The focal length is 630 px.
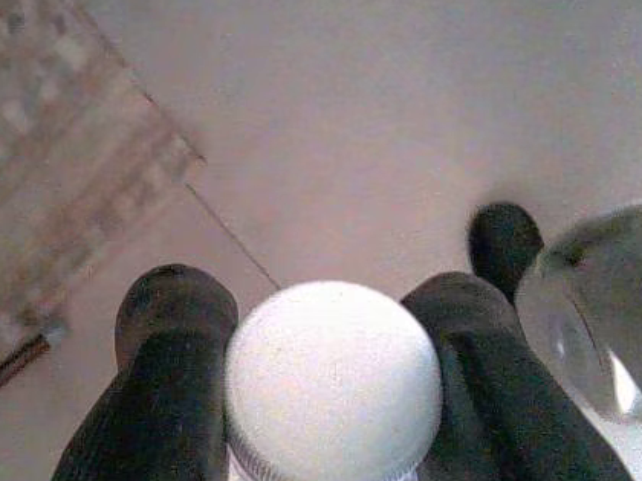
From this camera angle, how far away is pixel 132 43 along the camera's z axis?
66.0 cm

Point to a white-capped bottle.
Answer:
[333, 388]

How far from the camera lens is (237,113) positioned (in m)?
0.65

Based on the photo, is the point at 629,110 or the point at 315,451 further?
the point at 629,110

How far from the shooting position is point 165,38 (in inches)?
25.79

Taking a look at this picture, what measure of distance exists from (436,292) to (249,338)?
3.1cm

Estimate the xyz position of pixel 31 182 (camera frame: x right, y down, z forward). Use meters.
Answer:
(-0.332, -0.067, 0.689)

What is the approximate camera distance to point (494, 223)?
0.61 meters

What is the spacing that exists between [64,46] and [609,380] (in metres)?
0.62

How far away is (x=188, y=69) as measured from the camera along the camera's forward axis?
65.5 centimetres

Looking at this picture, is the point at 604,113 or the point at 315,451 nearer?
the point at 315,451

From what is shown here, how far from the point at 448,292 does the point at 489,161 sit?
55.2cm

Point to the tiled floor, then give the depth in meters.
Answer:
(392, 95), 0.627 meters

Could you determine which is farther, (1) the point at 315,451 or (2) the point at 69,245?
(2) the point at 69,245

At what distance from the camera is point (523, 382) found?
0.07m

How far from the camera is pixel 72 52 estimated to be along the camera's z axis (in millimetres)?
668

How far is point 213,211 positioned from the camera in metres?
0.67

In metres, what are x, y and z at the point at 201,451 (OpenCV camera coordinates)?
(-0.012, 0.022, 0.061)

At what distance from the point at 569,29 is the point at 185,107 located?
0.38 metres
